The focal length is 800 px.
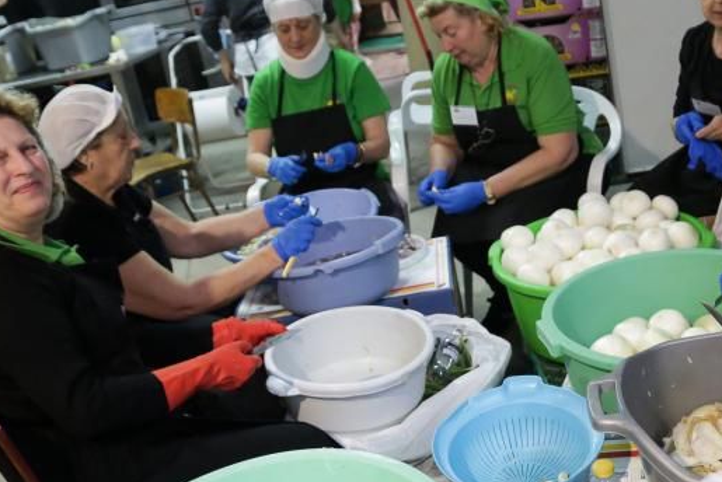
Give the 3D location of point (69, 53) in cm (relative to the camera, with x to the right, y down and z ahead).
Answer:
(-206, -135, 613)

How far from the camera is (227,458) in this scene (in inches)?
72.2

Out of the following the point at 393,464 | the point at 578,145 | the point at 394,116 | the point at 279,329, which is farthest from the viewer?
the point at 394,116

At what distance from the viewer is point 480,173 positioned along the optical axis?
3017mm

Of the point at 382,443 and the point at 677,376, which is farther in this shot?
the point at 382,443

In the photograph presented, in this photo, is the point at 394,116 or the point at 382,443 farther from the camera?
the point at 394,116

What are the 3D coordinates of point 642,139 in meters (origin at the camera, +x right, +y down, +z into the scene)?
(1.61, -0.58, 4.37)

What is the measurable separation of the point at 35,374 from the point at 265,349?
50cm

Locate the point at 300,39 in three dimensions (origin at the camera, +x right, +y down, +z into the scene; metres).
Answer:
(-0.22, -0.78, 3.16)

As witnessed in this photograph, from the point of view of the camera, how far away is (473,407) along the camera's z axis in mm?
1554

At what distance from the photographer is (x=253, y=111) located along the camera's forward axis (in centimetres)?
338

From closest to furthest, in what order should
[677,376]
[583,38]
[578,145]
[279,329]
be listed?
[677,376] → [279,329] → [578,145] → [583,38]

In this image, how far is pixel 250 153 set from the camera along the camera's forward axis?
3374 millimetres

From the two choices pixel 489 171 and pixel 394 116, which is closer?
pixel 489 171

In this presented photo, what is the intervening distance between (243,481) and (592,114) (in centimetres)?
249

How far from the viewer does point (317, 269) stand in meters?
2.05

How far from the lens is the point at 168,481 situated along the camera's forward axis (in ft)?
5.95

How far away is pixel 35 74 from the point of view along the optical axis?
6296mm

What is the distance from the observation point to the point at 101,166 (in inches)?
87.9

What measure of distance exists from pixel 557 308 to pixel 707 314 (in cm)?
39

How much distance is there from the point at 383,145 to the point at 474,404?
5.95 ft

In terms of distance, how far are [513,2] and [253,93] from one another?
6.80 feet

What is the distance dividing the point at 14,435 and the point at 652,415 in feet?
4.07
